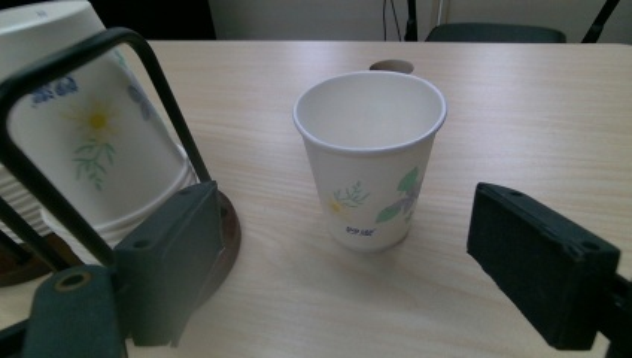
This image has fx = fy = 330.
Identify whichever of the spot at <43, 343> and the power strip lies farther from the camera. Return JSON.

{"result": null}

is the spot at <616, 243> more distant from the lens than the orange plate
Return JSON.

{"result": null}

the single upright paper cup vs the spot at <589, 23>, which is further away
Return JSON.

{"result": "spot at <589, 23>"}

